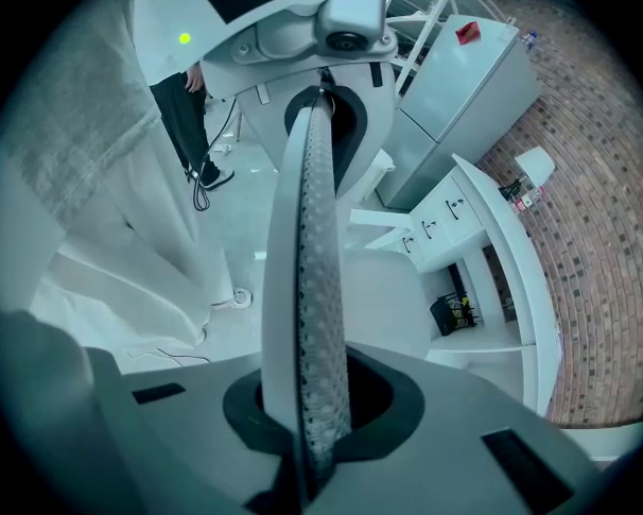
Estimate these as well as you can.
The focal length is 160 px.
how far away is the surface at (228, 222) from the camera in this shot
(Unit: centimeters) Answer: 93.7 cm.
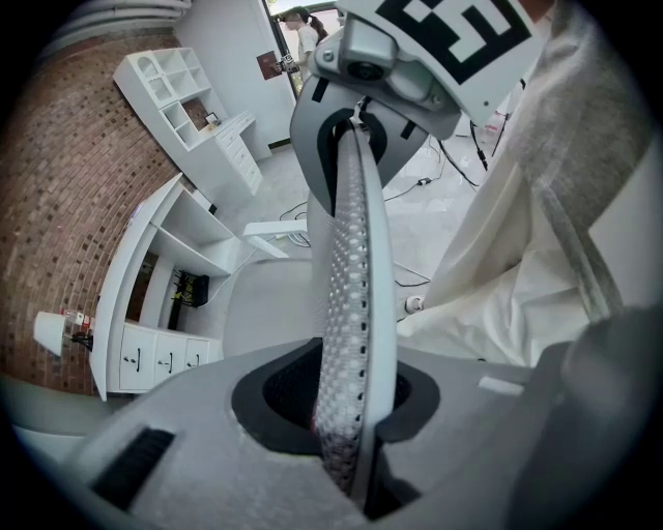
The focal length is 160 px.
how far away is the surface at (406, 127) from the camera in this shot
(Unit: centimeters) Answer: 8.2 cm.
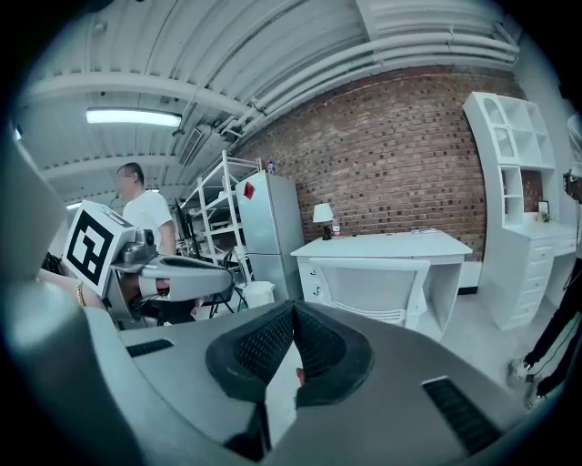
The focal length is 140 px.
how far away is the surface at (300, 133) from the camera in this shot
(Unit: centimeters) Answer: 154.9 cm.
